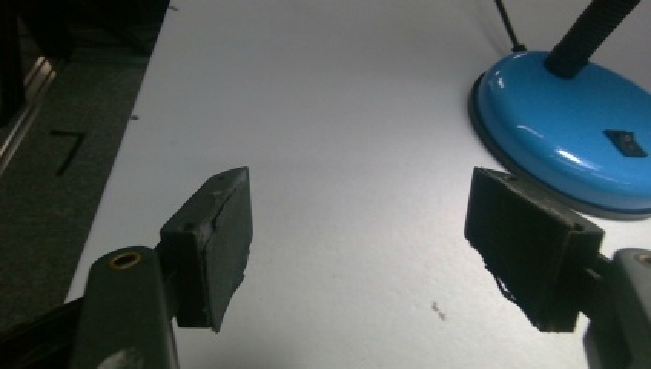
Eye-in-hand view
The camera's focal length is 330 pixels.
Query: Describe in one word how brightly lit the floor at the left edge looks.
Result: Dim
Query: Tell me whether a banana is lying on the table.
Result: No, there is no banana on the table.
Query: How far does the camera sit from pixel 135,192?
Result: 16.5 cm
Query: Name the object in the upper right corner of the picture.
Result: A blue lamp base
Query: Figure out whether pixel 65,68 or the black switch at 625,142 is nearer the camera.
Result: the black switch at 625,142
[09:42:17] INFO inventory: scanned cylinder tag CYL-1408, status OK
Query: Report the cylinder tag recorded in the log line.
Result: The cylinder tag in the log line is CYL-1408.
